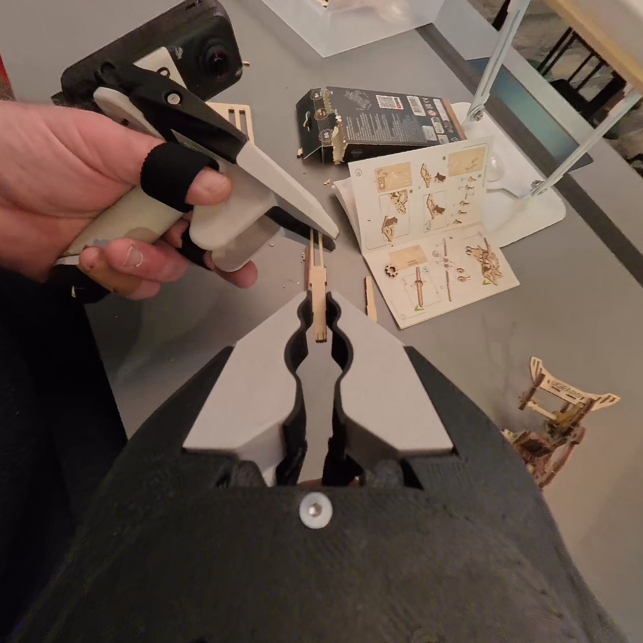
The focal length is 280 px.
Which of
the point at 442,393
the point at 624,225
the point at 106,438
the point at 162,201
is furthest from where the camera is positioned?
the point at 624,225

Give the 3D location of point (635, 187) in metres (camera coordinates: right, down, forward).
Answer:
(0.484, -0.207, 0.426)

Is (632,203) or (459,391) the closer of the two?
(459,391)

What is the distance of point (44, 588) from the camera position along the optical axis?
168 millimetres

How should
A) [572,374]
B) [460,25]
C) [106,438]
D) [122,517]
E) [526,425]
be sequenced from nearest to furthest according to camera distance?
[122,517], [106,438], [526,425], [572,374], [460,25]

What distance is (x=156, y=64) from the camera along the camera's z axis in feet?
0.554

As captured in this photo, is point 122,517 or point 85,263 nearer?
point 122,517

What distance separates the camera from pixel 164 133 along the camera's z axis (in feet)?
0.478

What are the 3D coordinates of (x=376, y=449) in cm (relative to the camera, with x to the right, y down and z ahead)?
(1.3, 3.1, 6.7)

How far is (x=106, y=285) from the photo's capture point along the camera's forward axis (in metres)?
0.157

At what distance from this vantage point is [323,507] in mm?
52

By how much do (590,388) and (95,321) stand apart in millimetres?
468

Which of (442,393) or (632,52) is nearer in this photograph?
(442,393)

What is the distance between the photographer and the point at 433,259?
302 mm

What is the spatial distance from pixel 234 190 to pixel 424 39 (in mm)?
556

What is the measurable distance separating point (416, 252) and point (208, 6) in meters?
0.247

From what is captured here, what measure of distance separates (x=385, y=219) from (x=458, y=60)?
0.406 m

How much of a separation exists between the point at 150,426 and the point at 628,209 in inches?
24.49

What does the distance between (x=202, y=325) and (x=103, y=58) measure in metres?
0.177

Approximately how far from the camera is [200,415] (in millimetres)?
70

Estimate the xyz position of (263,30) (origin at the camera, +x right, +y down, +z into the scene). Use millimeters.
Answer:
(-83, -414, 389)

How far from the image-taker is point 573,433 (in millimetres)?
213

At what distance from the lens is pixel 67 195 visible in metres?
0.133
